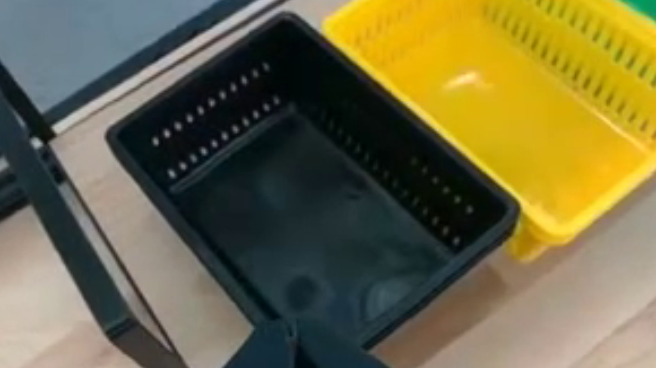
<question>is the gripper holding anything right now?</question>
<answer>it doesn't look like it's holding anything, though its tip is right by the near edge of a basket.</answer>
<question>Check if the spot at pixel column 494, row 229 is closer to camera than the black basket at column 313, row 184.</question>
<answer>yes</answer>
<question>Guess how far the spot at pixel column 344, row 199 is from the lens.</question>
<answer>0.398 metres</answer>
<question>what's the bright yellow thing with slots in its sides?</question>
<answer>it's a plastic basket.</answer>
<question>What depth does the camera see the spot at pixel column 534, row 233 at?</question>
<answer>0.322 metres</answer>
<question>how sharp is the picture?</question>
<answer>a bit soft and blurry</answer>
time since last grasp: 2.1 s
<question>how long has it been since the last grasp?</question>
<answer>2.1 seconds</answer>
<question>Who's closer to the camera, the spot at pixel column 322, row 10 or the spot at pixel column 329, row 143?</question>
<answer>the spot at pixel column 329, row 143</answer>
